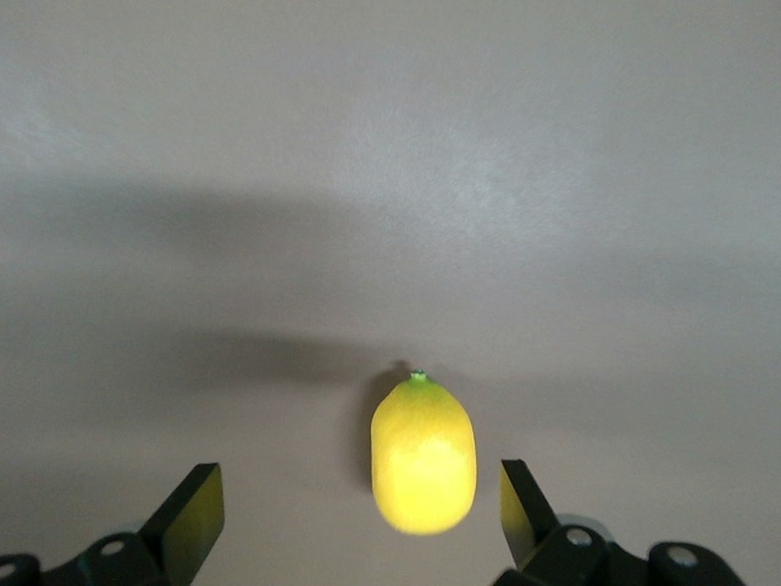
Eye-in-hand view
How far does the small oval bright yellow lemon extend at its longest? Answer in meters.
0.083 m
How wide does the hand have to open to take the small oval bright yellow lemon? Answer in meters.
0.055 m
